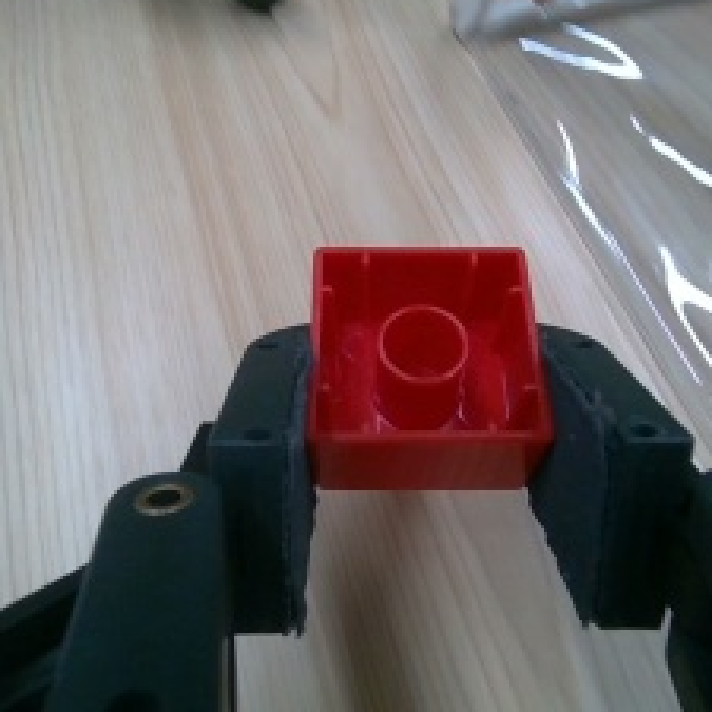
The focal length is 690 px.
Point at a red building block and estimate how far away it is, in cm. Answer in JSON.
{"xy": [425, 393], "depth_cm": 8.8}
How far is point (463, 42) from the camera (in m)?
0.201
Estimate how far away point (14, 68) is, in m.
0.191
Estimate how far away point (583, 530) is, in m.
0.076
